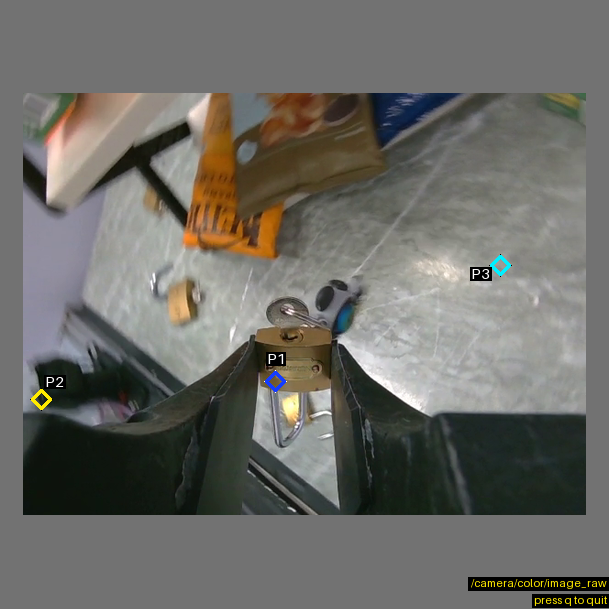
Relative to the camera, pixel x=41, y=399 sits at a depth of 551mm.
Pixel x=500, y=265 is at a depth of 327mm.
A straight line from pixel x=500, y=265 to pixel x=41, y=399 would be 651mm long.
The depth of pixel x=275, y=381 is 99mm.
